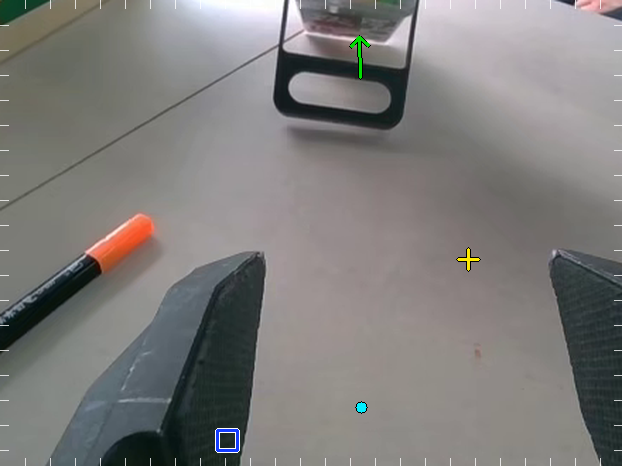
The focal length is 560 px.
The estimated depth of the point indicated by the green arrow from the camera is 38.9 cm.
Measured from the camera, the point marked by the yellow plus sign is 25.8 cm away.
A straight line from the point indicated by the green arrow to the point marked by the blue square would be 35.8 cm long.
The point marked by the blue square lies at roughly 7.5 cm from the camera.
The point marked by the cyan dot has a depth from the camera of 19.6 cm.
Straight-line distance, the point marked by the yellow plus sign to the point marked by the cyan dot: 9.7 cm.
